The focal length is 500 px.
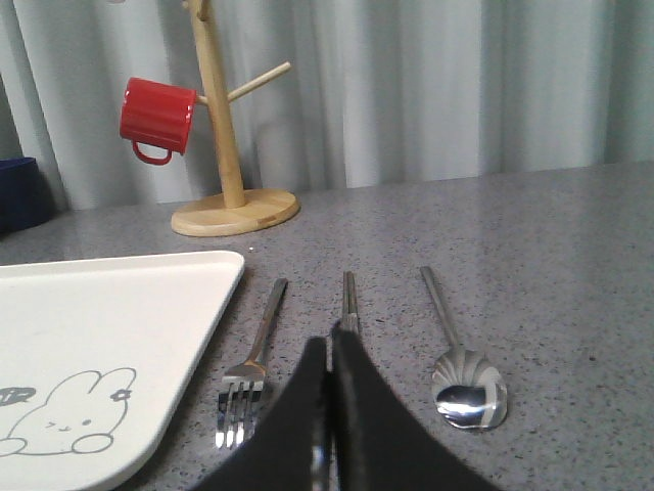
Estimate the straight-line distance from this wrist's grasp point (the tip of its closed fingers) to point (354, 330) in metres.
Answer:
0.216

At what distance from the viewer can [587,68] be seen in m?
0.607

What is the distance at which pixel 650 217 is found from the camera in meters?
0.468

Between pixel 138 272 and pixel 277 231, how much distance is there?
0.145m

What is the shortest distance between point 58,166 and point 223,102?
0.952 ft

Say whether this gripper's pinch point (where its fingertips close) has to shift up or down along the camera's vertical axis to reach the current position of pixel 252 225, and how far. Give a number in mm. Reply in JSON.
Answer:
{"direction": "up", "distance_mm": 41}

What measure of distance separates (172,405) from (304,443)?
209mm

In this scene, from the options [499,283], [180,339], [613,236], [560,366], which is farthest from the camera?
[613,236]

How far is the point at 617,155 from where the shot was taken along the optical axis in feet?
2.163

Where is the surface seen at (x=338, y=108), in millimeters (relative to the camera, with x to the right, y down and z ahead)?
(19, -158, 638)

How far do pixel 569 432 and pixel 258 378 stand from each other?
0.500ft

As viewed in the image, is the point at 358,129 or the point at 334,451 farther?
the point at 358,129

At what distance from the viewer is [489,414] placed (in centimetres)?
24.5

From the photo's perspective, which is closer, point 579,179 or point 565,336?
point 565,336

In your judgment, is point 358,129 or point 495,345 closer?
point 495,345

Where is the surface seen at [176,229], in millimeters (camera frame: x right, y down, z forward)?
(-163, -4, 558)

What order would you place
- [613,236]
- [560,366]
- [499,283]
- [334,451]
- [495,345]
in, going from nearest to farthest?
[334,451] < [560,366] < [495,345] < [499,283] < [613,236]

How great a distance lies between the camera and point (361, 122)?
24.85 inches

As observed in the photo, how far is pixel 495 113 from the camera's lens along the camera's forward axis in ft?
2.105

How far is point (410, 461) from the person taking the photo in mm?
66

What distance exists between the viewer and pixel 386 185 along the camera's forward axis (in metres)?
0.661

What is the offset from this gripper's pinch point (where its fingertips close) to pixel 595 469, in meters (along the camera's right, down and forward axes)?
(0.111, 0.067, 0.096)

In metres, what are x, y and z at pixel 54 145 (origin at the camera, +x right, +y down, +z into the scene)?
(-0.357, -0.117, 0.674)

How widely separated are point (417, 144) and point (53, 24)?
479mm

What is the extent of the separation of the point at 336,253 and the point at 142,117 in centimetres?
24.0

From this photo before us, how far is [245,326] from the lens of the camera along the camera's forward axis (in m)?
0.352

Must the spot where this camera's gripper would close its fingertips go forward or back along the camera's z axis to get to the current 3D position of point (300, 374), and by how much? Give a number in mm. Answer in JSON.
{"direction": "back", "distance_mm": 24}
